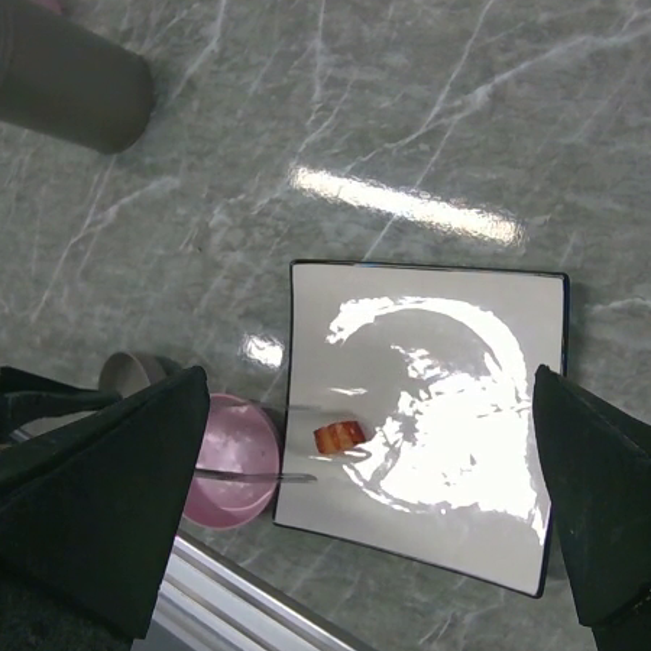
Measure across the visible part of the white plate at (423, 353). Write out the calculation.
Actual span ≈ 21.0 cm
Edge pixels: (411, 556), (431, 270)
Apparent span = √((431 - 411)² + (556 - 270)²) = 287 px
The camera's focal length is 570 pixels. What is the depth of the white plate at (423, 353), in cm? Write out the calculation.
Depth = focal length · actual span / apparent span = 570 · 21.0 / 287 = 41.7 cm
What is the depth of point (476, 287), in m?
0.397
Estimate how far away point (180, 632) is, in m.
0.528
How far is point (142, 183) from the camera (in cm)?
55.3
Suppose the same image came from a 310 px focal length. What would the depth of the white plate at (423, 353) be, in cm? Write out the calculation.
Depth = focal length · actual span / apparent span = 310 · 21.0 / 287 = 22.7 cm
